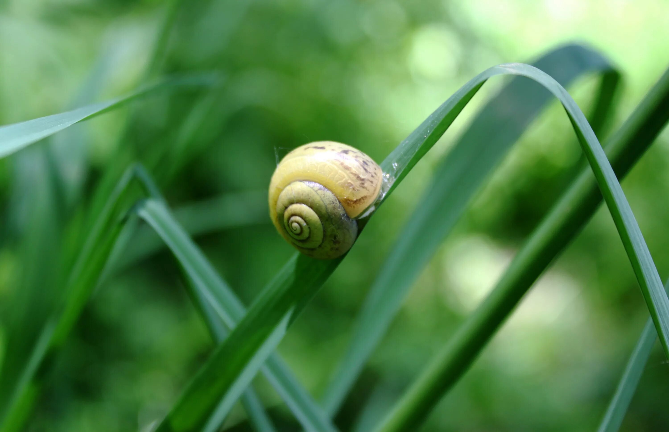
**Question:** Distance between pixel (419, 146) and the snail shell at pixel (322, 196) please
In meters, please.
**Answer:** 0.026

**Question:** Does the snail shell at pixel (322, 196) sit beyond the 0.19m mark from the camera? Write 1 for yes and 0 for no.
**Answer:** 0

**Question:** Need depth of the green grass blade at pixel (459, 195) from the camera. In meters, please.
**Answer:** 0.090

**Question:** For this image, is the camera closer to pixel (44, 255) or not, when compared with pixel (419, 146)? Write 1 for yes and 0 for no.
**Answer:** 0

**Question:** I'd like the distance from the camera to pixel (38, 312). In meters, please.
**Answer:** 0.102

